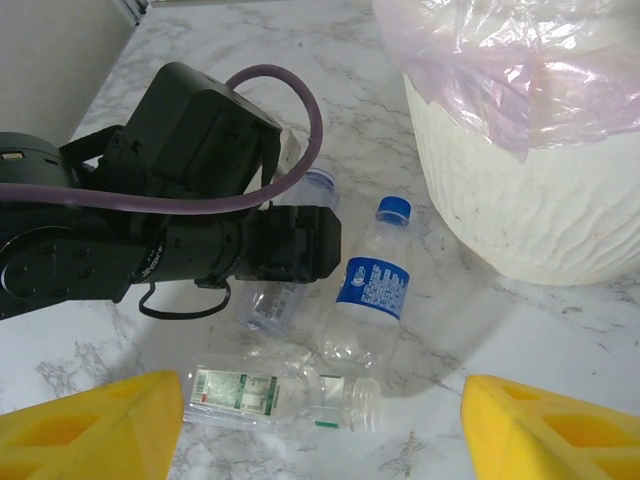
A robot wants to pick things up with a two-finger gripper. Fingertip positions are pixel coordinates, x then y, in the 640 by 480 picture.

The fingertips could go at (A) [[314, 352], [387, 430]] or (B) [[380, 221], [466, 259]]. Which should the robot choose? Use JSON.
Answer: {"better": "A", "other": "finger_hits_object"}

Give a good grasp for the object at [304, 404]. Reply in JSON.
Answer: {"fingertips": [[313, 331], [400, 384]]}

